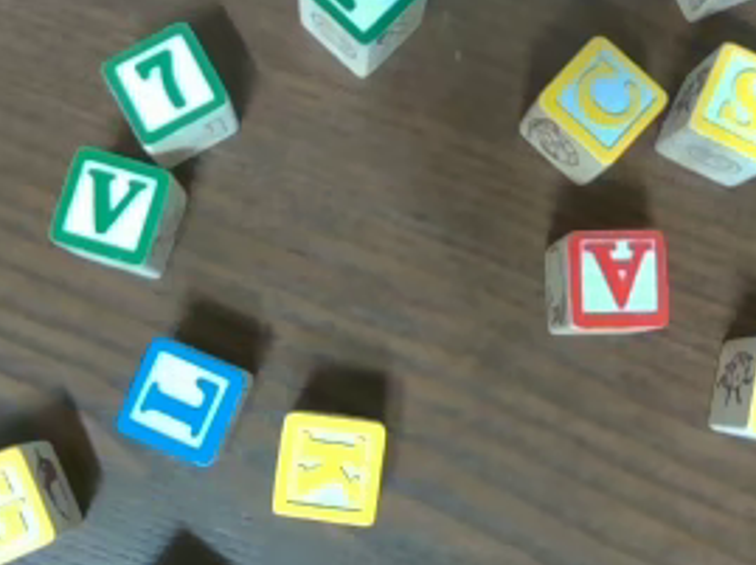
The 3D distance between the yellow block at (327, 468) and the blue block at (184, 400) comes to 5 centimeters.
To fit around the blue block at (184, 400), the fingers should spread 3 centimeters.
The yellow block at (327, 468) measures 3 centimeters across.
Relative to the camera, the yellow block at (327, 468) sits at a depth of 27 centimeters.
